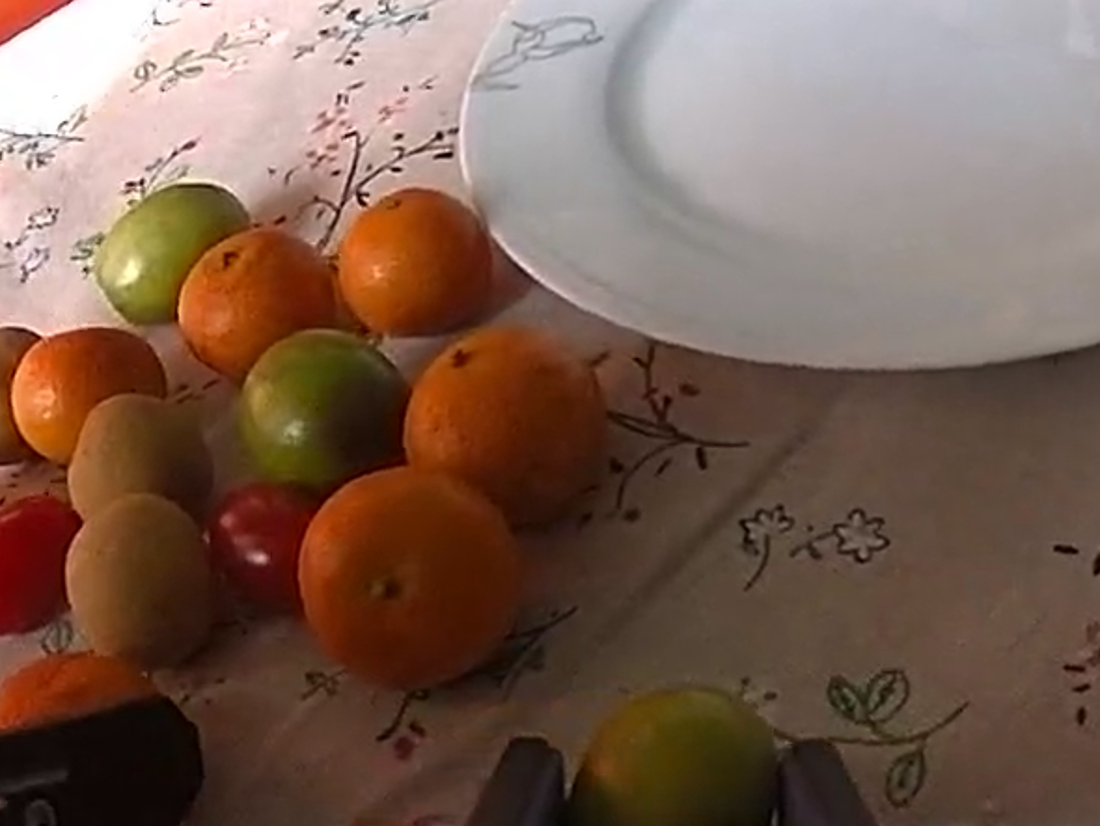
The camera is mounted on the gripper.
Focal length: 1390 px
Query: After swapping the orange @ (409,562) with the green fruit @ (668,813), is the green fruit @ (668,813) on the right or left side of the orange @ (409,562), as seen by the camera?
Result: left
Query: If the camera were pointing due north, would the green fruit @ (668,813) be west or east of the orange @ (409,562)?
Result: east
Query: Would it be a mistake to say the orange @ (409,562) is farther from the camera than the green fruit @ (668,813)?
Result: no
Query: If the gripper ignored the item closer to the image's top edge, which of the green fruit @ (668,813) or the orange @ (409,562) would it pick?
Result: the green fruit
